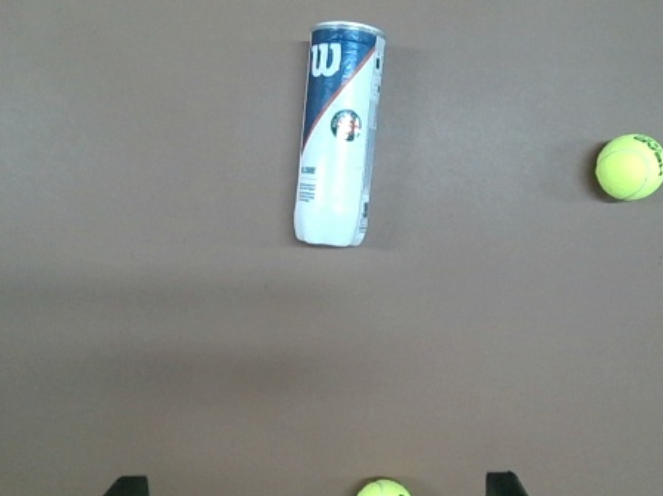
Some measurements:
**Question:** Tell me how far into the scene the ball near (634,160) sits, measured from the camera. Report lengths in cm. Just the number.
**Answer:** 56.7

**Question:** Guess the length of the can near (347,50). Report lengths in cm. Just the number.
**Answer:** 20.7

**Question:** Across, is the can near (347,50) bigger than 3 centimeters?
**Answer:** yes

